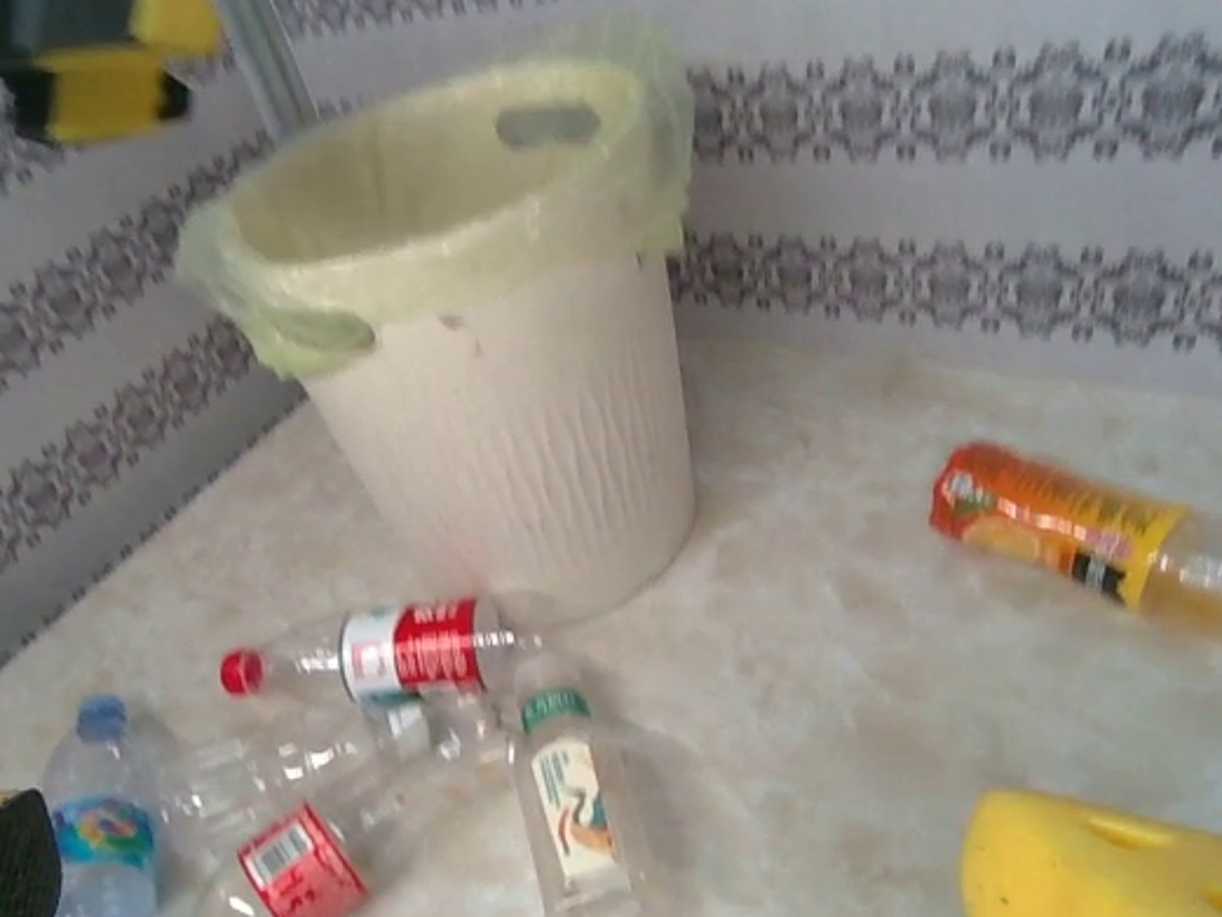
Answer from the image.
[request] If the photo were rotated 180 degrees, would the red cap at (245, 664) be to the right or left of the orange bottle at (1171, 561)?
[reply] Right.
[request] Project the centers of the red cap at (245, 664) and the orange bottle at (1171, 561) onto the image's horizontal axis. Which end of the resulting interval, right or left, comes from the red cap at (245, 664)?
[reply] Left.
